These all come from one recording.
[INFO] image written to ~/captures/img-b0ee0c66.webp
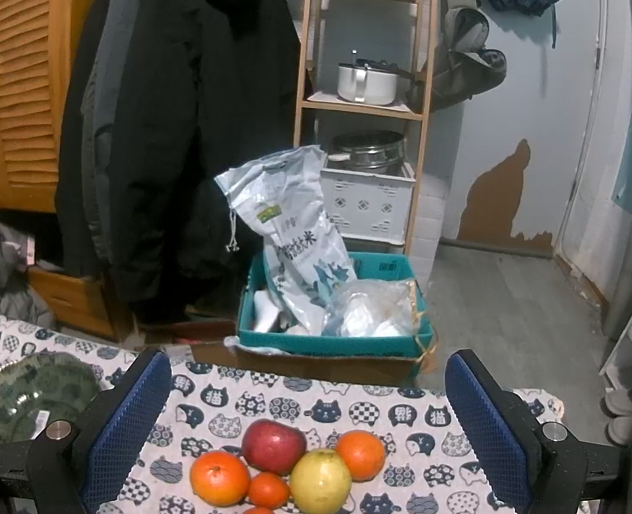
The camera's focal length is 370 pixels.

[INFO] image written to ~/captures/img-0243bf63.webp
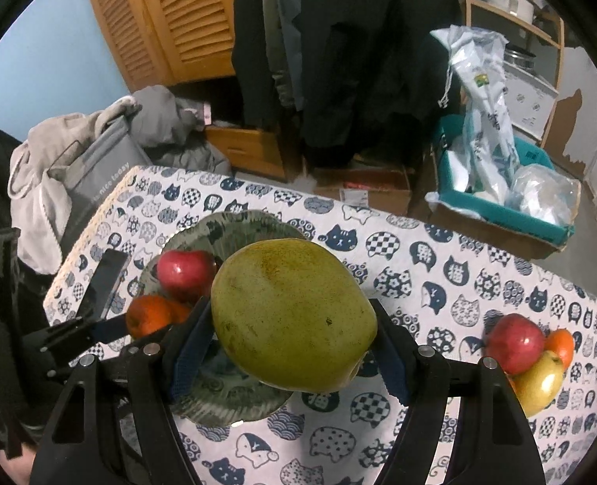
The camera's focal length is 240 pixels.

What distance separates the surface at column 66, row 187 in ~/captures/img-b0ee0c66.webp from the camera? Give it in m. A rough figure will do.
Estimated at 0.68 meters.

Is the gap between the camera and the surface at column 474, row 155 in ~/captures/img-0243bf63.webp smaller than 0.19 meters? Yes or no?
no

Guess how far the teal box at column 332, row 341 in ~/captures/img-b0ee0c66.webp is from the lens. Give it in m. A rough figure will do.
Somewhere near 0.63 meters.

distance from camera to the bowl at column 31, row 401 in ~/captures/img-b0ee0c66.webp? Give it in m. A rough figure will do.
About 0.41 meters from the camera.

